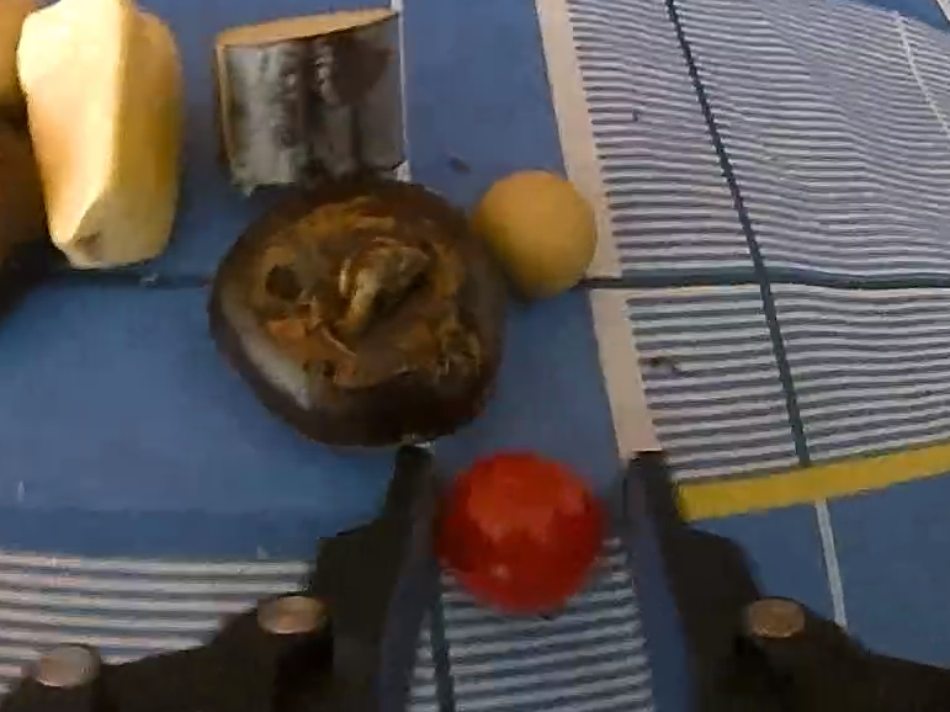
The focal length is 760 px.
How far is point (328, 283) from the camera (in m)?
0.113
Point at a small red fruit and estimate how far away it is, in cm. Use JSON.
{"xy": [521, 529], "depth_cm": 10.5}
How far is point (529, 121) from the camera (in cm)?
16.8
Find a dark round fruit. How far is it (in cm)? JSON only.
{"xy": [359, 328], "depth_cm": 11.1}
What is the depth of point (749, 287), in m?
0.163
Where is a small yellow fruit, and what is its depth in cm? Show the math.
Pixel: (536, 232)
Opposite edges: (504, 176), (574, 285)
Size in pixels = sqrt((574 - 504)^2 + (285 - 176)^2) = 130 px
Physical size: about 2.4 cm
Distance = focal length * physical size / size in pixels = 760 * 2.4 / 130 = 14.0 cm
